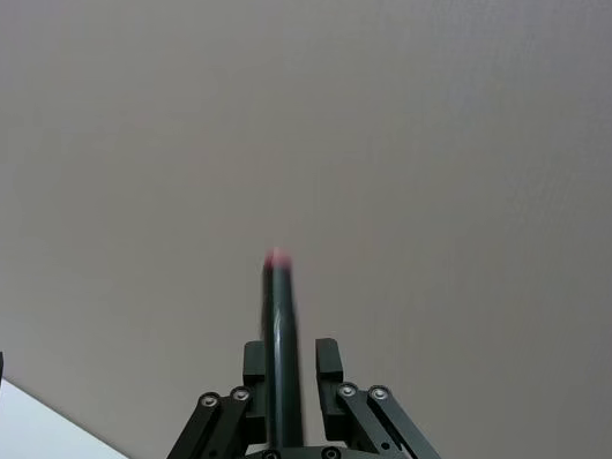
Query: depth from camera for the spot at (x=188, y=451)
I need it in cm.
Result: The spot at (x=188, y=451) sits about 11.9 cm away.
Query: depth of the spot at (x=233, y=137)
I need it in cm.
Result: Its depth is about 30.3 cm.
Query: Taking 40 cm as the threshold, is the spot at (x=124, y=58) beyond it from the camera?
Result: No.
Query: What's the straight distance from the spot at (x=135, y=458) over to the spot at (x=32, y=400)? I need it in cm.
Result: Somewhere around 9.6 cm.
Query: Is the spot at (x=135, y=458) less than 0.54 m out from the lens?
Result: Yes.
